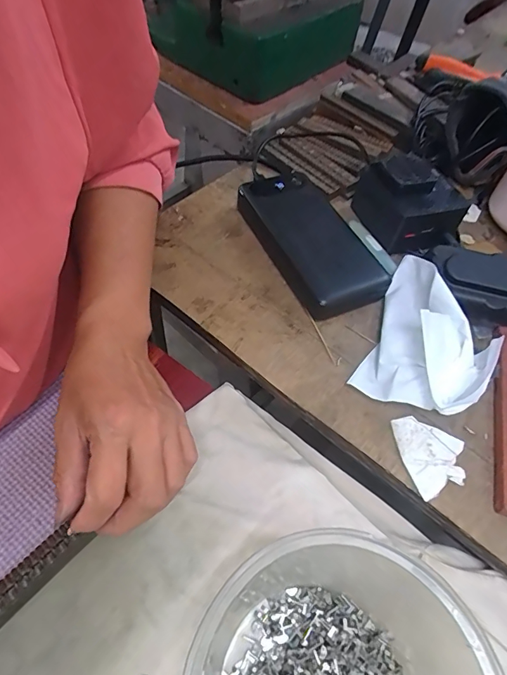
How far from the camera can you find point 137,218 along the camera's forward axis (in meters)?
0.318

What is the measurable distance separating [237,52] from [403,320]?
16.98 inches

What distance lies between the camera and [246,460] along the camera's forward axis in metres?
0.298

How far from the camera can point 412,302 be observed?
341 mm

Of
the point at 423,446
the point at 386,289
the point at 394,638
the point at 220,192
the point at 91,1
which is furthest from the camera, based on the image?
the point at 220,192

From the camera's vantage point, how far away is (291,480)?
0.953ft

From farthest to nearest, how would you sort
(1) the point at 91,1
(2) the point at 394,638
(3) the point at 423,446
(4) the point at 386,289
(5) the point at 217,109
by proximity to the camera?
(5) the point at 217,109 > (4) the point at 386,289 > (3) the point at 423,446 > (2) the point at 394,638 > (1) the point at 91,1

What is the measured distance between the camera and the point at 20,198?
0.641ft

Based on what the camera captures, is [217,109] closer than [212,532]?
No

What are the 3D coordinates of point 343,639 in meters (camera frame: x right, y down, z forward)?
(0.052, 0.175, 0.245)

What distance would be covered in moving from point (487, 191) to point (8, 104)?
1.482 feet

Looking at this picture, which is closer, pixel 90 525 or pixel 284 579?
pixel 90 525

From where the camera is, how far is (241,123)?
0.572 metres

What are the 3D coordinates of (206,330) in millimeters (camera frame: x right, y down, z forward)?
(-37, -5, 332)

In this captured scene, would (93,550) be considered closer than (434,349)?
Yes

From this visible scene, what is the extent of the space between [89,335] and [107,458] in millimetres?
87

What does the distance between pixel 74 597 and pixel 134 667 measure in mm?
51

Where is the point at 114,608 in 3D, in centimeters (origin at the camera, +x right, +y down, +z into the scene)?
(-8.1, 15.7, 24.4)

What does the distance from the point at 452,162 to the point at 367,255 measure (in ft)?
0.564

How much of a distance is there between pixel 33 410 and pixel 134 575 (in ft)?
0.449

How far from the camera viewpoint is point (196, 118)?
61.9 centimetres

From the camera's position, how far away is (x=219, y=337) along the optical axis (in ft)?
1.074

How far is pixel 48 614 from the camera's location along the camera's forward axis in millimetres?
240
